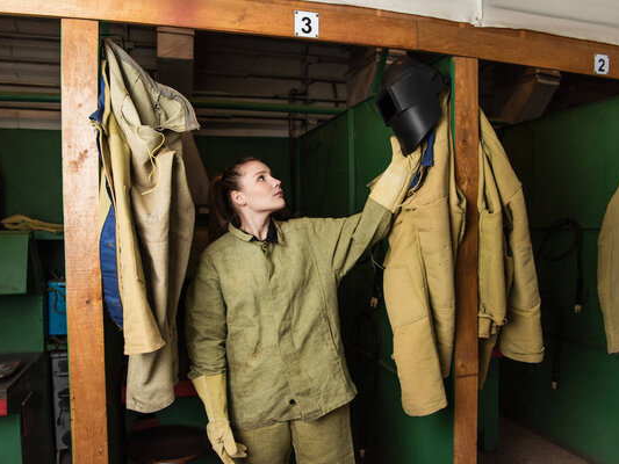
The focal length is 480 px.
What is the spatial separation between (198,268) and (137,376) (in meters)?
0.49

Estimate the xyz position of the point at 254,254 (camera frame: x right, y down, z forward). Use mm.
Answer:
(-219, 91, 1916)

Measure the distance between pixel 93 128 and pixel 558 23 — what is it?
75.6 inches

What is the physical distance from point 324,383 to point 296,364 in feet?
0.44

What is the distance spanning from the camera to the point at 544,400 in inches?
142

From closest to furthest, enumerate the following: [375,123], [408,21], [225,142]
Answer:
[408,21]
[375,123]
[225,142]

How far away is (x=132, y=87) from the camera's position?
1.64m

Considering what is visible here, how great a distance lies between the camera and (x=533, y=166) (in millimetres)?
3566

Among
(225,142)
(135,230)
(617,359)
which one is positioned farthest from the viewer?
(225,142)

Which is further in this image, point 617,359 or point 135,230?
point 617,359

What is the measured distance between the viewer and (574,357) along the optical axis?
3.33 metres

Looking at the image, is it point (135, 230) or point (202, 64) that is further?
point (202, 64)

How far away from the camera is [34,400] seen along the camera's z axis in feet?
8.42

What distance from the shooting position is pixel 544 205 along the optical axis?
348cm

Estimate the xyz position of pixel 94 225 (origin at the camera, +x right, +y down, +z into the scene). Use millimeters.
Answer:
(-719, -21, 1593)

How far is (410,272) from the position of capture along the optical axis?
1.88 metres

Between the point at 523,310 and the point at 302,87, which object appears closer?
the point at 523,310

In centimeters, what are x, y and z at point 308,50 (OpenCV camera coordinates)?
(-1, -159, 419)

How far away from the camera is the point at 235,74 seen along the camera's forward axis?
4.04 m

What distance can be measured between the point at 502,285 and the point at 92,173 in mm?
1615

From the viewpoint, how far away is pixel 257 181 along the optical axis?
198 cm

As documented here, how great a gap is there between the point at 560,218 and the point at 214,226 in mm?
2432

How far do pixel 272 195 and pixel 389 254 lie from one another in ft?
1.80
